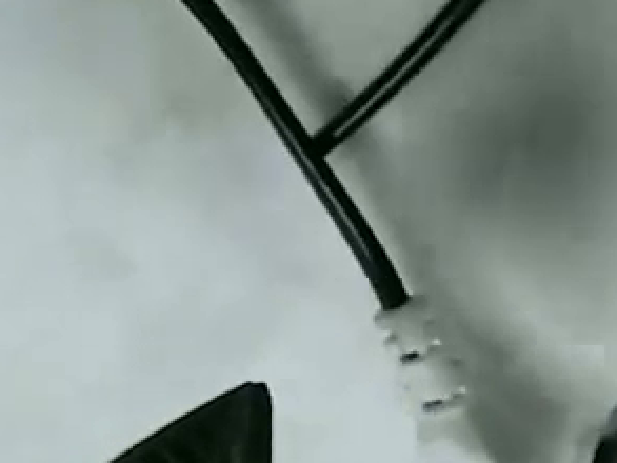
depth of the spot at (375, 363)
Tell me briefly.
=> Its depth is about 15.1cm.
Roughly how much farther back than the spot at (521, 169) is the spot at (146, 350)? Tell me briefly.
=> It's 2.7cm farther away.
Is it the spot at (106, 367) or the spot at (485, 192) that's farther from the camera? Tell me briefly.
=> The spot at (106, 367) is deeper.
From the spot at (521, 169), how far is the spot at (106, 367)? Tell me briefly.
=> Estimated: 7.9cm.
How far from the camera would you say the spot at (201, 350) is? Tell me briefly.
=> Maybe 15.9cm.
